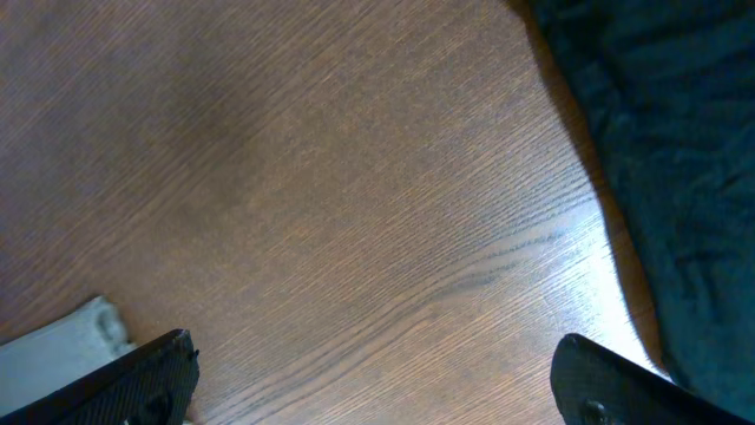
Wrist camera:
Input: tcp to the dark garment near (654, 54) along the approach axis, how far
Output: 0.146 m more.
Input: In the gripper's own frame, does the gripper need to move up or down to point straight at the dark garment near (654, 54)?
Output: You'd move up.
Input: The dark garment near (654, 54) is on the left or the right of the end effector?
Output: Should be right.
